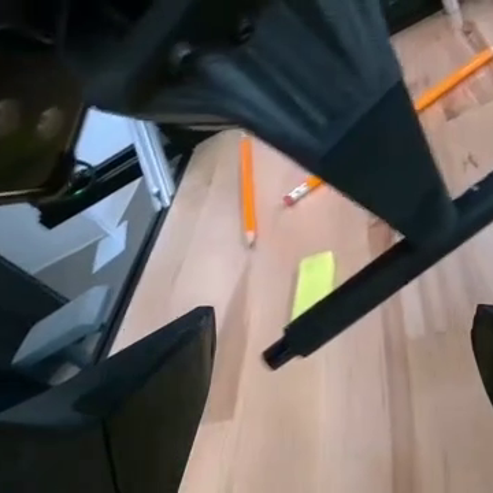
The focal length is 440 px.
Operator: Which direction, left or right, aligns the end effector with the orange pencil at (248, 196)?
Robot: left
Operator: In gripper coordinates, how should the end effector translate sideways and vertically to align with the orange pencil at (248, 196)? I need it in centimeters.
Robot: left by 5.8 / down by 3.1
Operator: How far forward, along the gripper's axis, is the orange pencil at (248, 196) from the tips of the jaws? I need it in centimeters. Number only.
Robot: 25.1
